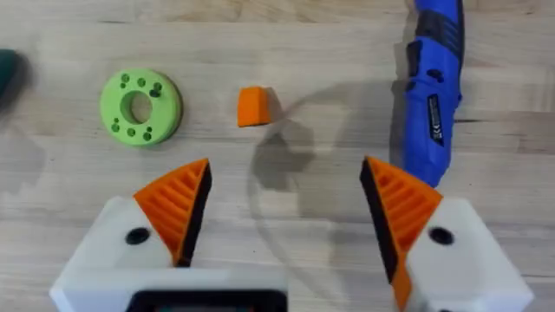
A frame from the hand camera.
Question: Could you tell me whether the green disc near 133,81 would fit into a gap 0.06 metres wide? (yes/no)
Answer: No

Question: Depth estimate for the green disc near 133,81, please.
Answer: ~0.353 metres

